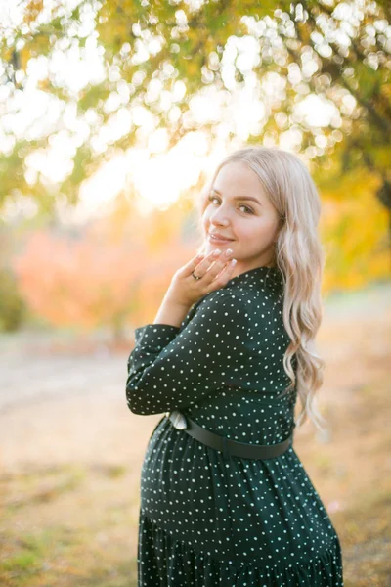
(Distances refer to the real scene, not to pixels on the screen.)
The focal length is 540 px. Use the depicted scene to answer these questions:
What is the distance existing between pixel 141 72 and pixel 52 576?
3.37 meters

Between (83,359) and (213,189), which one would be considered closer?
(213,189)

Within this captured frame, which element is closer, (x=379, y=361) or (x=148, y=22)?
(x=148, y=22)

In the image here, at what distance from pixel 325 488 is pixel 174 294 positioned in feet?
15.6

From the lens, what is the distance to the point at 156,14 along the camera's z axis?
7.71 ft

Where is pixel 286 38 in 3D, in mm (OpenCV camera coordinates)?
(517, -1441, 3033)

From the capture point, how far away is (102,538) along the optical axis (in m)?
4.77

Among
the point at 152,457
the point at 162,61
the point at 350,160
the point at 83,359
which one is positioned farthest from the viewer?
the point at 83,359

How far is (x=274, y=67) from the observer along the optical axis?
133 inches

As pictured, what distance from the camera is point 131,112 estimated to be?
3555mm

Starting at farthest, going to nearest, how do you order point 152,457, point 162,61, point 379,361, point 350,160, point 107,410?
point 379,361 > point 107,410 > point 350,160 > point 162,61 > point 152,457

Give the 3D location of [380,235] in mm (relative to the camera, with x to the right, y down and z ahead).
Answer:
(2685, -843, 7770)

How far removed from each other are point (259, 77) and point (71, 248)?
1213 centimetres

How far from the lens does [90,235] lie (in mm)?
14570

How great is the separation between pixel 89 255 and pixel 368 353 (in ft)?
27.3

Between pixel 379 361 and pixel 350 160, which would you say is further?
pixel 379 361

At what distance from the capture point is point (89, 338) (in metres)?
19.6

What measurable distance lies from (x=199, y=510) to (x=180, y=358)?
0.58 metres

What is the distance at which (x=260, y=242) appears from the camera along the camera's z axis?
2074 millimetres

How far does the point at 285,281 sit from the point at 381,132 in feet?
8.41

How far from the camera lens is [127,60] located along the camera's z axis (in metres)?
2.83

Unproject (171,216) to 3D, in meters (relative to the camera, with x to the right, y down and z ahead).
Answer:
(-0.27, -0.85, 5.96)

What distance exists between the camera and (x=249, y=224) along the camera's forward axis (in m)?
2.04
